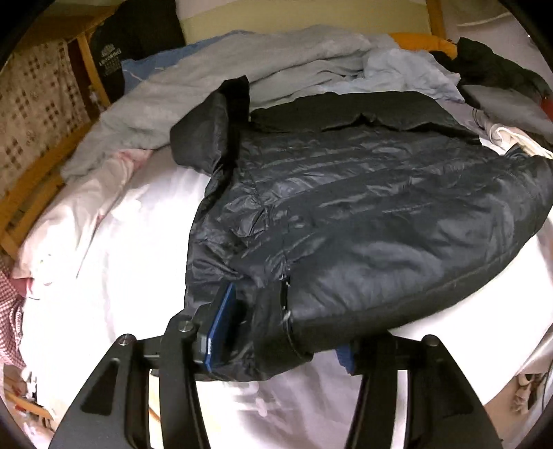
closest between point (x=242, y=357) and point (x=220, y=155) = point (x=242, y=357)
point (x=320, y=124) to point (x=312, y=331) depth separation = 296 millimetres
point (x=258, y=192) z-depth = 259 millimetres
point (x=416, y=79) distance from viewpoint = 497 millimetres
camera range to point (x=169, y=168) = 455 millimetres
